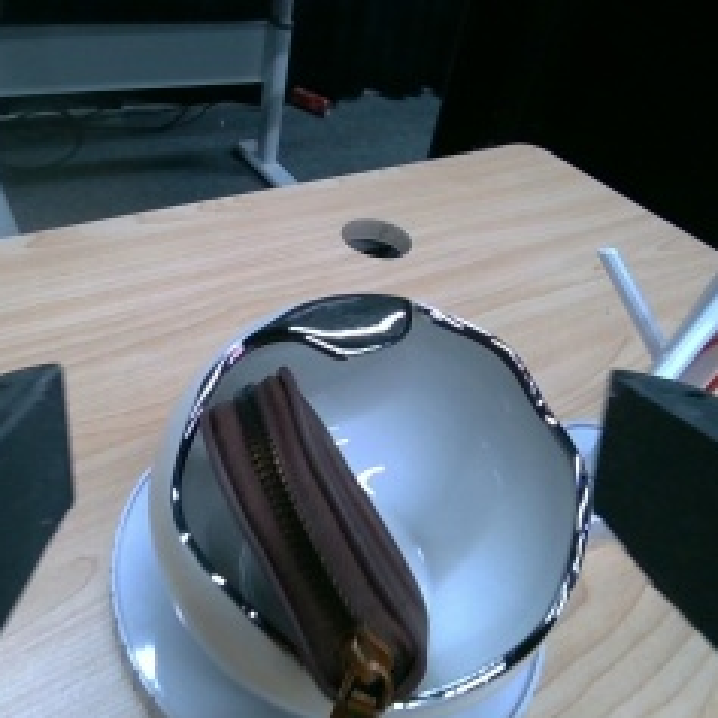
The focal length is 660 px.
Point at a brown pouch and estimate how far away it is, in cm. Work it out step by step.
Position in the image: (340, 580)
Edge pixels: (265, 578), (378, 518)
Span in the image = sqrt((378 - 265)^2 + (578 - 518)^2) = 128 px
Physical span ≈ 2.9 cm
Depth = focal length * physical span / span in the image = 660 * 2.9 / 128 = 15.0 cm
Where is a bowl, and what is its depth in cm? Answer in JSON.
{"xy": [446, 431], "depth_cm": 24.5}
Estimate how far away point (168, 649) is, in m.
0.226
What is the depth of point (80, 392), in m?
0.326
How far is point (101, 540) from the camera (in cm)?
26.9
